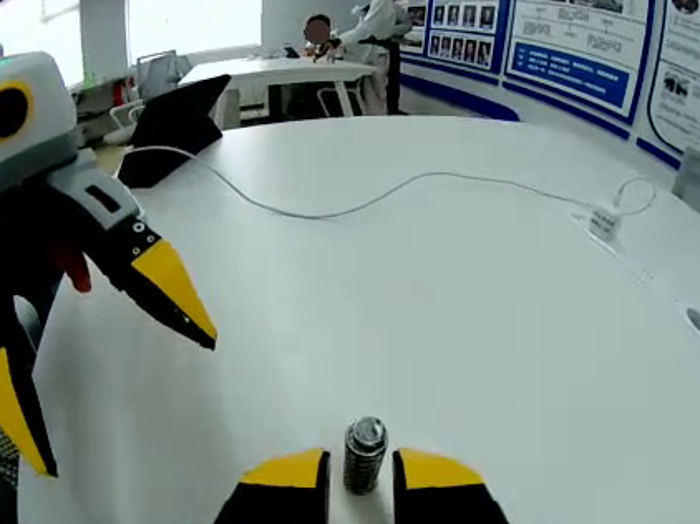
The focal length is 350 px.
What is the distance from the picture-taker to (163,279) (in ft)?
0.400

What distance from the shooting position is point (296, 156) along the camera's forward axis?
0.492 meters

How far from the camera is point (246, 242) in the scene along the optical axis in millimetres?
307

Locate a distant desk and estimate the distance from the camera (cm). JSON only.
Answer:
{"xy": [274, 68], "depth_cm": 187.4}

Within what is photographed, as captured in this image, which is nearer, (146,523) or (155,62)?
(146,523)

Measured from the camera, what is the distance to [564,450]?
0.496 ft

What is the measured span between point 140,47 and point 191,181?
14.274 feet

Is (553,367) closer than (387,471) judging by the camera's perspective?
No

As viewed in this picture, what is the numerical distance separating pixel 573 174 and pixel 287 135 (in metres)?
0.525

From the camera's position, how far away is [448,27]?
277.3cm

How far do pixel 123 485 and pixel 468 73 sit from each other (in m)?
3.435

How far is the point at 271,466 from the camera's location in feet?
0.277

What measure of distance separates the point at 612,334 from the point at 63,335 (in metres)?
0.443

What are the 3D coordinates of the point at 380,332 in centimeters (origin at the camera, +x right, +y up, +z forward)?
(2.0, -4.6, 22.6)

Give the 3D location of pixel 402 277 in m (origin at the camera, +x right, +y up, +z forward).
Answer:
(0.041, -0.012, 0.273)

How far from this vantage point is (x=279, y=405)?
0.179m

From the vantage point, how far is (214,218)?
0.344 m

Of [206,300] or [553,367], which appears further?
[206,300]
